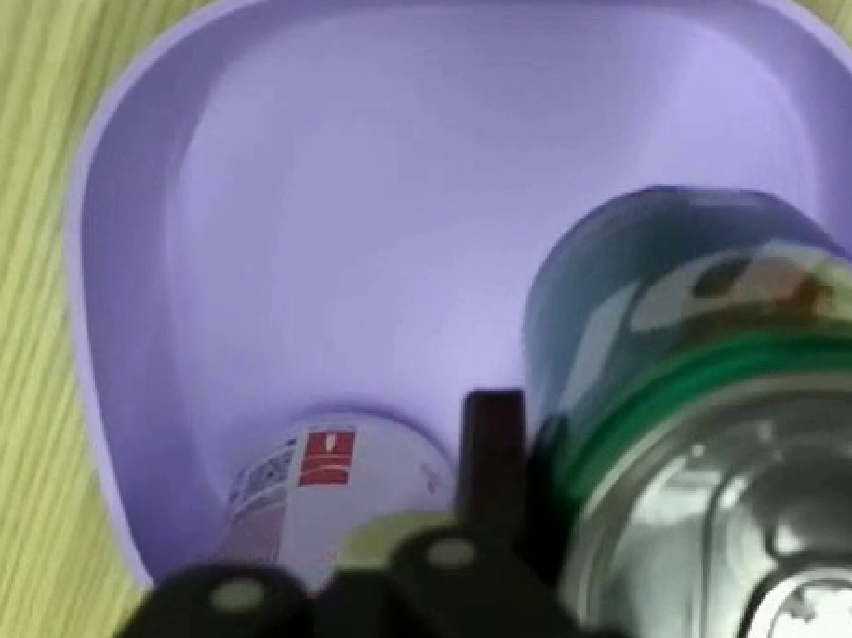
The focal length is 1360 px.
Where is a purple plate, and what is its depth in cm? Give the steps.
Location: (358, 142)
Edge pixels: (72, 333), (843, 45)
Span in the image = √((843 − 72)² + (333 − 45)²) = 823 px
True span ≈ 17.4 cm
Distance from the camera = focal length × true span ÷ span in the image = 1360 × 17.4 ÷ 823 = 28.8 cm
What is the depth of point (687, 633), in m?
0.141
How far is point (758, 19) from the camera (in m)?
0.284
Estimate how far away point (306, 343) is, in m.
0.329
